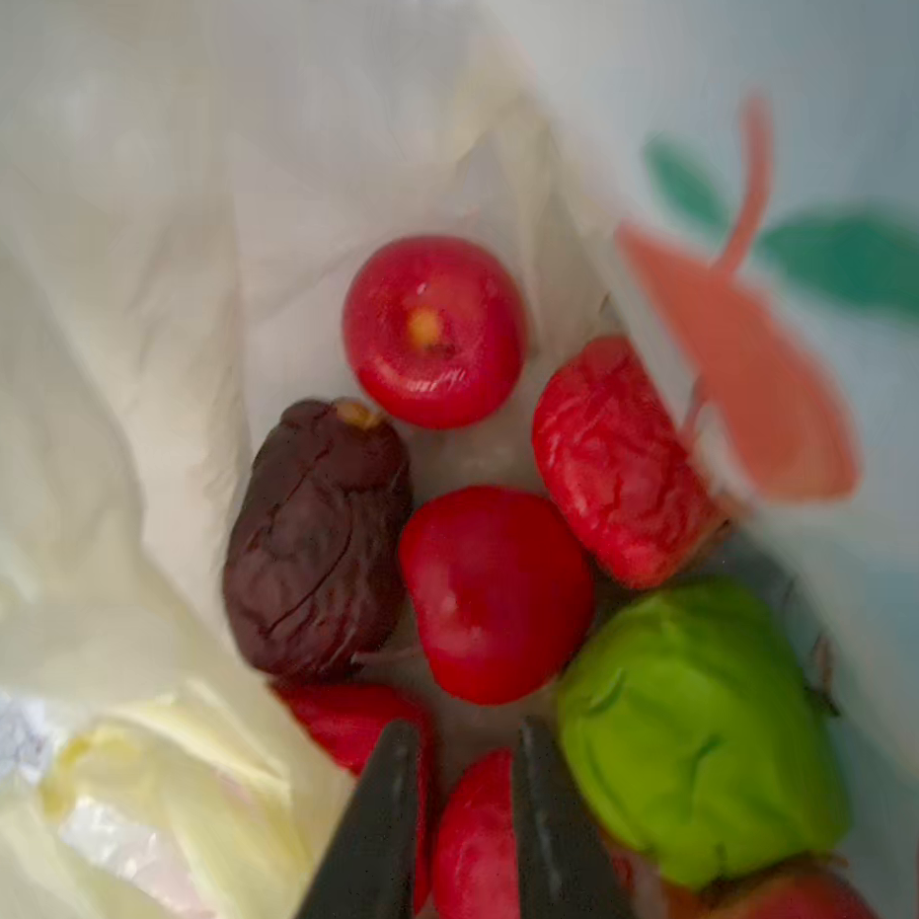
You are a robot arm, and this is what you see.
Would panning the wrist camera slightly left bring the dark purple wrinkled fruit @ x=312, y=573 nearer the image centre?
Yes.
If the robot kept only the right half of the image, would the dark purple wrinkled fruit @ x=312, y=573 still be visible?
No.
